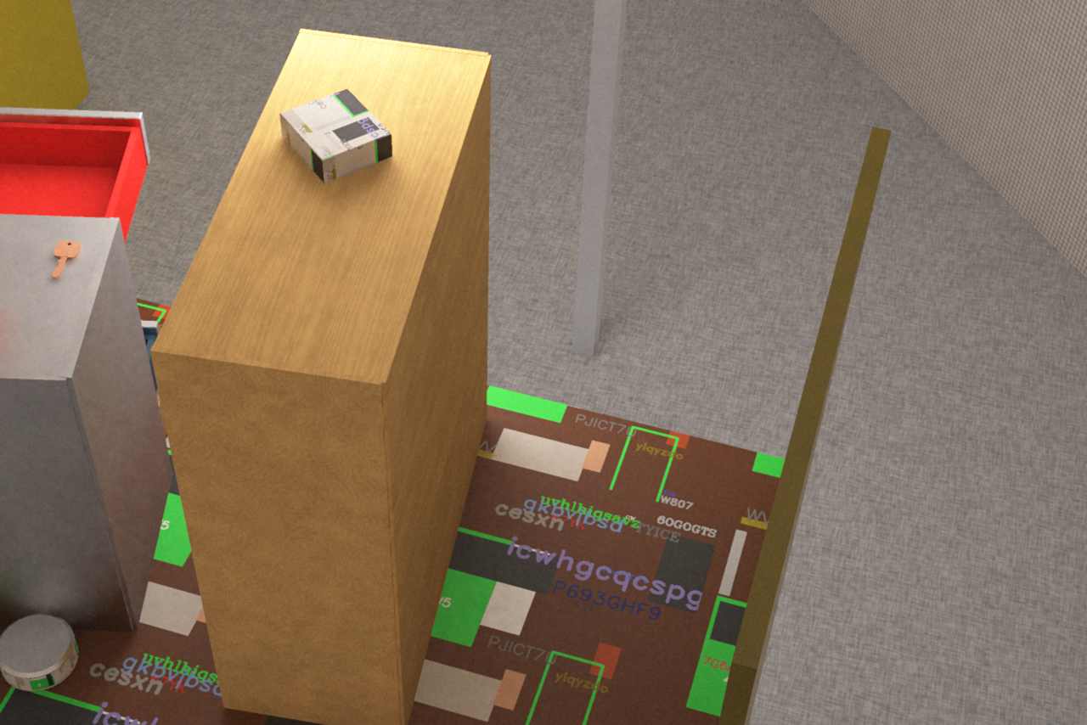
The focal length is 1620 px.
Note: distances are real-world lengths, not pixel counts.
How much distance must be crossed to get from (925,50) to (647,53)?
0.65m

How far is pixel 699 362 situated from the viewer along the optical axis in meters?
3.18

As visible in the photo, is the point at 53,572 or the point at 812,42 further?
the point at 812,42

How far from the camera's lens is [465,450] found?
1.94 meters

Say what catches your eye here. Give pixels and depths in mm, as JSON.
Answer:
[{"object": "box", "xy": [335, 135], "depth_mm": 1538}, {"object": "key", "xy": [64, 254], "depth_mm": 1661}]

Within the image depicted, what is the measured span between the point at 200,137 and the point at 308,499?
2.27 metres

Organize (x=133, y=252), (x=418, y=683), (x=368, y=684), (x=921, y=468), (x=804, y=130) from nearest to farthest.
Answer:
(x=368, y=684) → (x=418, y=683) → (x=921, y=468) → (x=133, y=252) → (x=804, y=130)

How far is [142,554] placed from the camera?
186.6cm

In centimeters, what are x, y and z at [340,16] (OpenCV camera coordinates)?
(-49.6, -84.3, 393.9)

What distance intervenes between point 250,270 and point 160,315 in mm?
801

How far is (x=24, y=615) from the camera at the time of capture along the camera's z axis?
6.019ft

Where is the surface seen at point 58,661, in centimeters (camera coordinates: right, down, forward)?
(-53.5, 33.0, 178.3)

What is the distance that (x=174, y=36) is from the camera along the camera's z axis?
3859 mm

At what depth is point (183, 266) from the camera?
3.31 m

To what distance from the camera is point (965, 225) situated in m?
3.48

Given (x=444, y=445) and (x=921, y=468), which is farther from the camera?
(x=921, y=468)

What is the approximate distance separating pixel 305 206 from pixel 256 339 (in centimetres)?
17.5

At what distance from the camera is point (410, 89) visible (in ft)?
5.38
